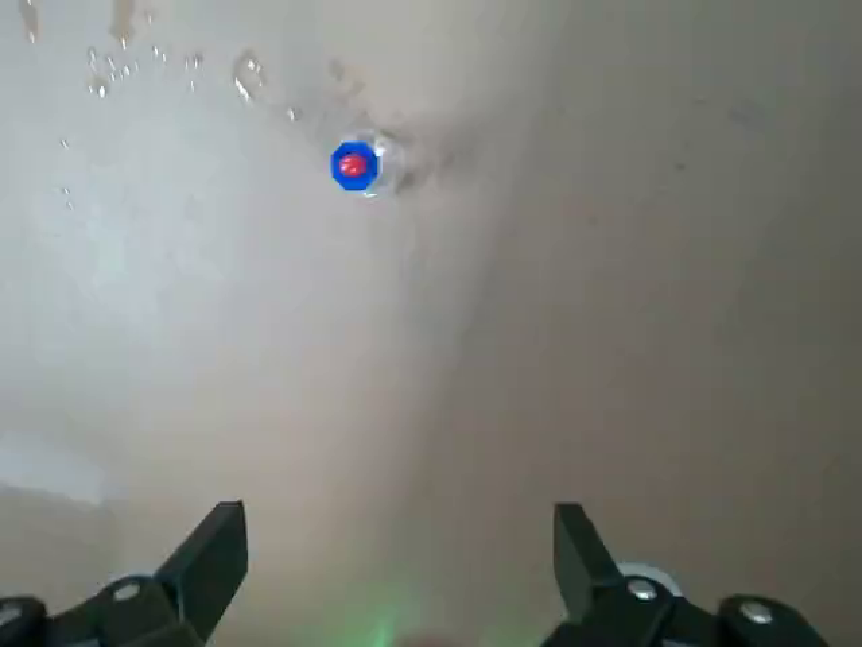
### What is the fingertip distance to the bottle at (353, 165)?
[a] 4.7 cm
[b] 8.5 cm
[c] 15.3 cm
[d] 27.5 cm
d

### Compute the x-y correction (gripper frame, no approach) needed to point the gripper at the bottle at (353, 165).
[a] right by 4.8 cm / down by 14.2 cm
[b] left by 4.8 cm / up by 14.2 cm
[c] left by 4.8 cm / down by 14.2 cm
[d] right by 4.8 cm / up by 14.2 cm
b

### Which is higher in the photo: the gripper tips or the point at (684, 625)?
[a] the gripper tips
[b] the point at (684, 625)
a

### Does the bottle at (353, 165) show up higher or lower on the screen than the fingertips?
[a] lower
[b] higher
b

